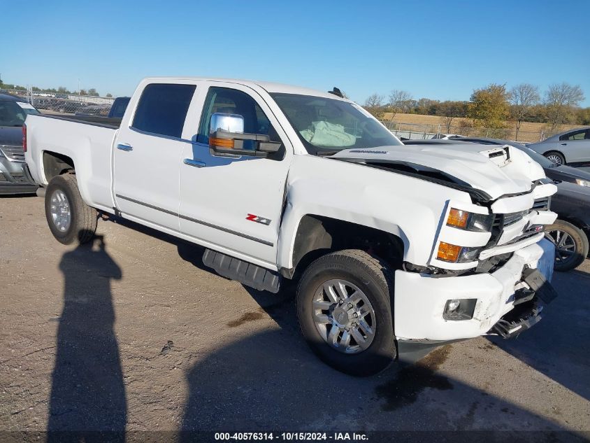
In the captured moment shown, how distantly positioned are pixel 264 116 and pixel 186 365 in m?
2.09

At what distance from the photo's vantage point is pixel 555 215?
394cm

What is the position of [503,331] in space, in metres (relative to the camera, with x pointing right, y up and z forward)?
(1.46, -0.77, 3.37)

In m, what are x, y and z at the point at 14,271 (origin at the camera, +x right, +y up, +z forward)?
(-2.89, -0.51, 4.95)

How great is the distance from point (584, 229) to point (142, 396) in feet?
18.5

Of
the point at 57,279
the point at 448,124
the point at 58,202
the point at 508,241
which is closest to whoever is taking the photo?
the point at 508,241

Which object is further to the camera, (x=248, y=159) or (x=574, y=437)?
(x=248, y=159)

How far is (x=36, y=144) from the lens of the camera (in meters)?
5.95

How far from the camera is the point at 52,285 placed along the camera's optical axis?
4.68 m

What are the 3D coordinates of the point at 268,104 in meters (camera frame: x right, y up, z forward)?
(-0.22, 0.97, 4.01)

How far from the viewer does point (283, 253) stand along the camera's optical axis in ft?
12.1

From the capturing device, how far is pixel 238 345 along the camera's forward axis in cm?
382

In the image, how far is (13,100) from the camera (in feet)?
31.5

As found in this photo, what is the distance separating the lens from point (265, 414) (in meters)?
2.97

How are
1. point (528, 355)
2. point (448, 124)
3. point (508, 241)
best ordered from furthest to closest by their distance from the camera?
1. point (448, 124)
2. point (528, 355)
3. point (508, 241)

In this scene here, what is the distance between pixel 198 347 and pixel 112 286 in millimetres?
1554

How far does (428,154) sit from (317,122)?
3.57 ft

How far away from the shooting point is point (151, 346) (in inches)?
145

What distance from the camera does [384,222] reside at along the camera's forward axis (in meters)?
3.09

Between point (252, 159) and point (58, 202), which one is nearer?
point (252, 159)

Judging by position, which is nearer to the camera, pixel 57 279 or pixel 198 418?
pixel 198 418

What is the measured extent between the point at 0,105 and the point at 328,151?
8.13 m

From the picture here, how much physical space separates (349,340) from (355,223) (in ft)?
2.85
